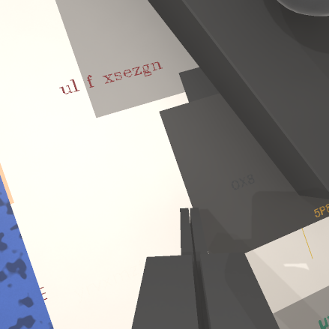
- Of the box located at (307,73) and the point at (196,100), which sits deeper in the scene?
- the point at (196,100)
- distance camera the point at (227,112)
A rough figure will do.
- Looks like 13 cm.
- So which is further, the point at (216,190) or the point at (278,129)?
- The point at (216,190) is further.
- Where along the depth axis is the point at (225,238), counting from the camera? A rough figure will do.
- I'd estimate 13 cm.
- Depth reading at the point at (316,50)? A rough figure will do.
- It's roughly 11 cm from the lens.
- Report the depth value at the point at (262,260). A rough figure will do.
- About 13 cm.
